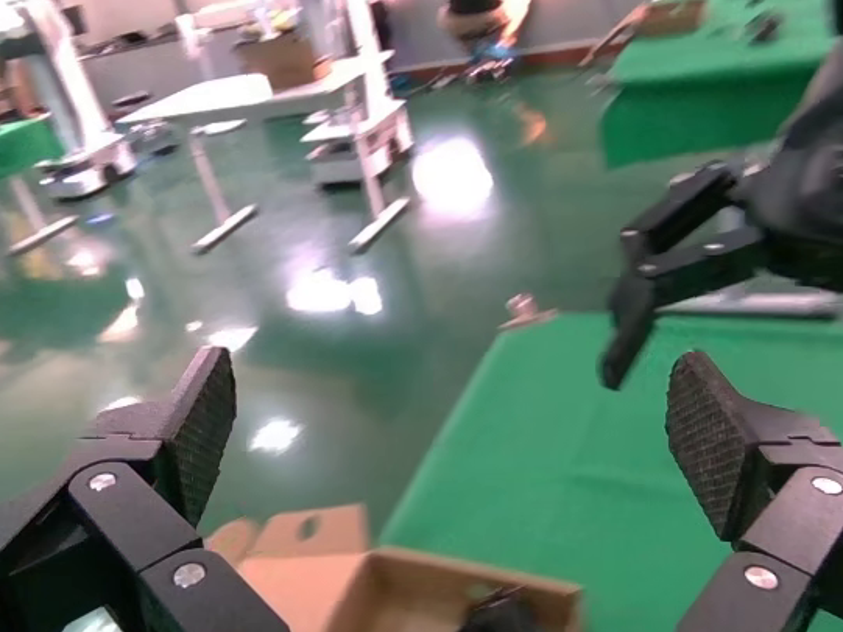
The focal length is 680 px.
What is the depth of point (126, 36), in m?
4.827
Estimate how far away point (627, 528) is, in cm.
61.7
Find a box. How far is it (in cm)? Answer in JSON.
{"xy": [282, 58], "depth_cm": 318.0}
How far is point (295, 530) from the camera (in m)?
0.645
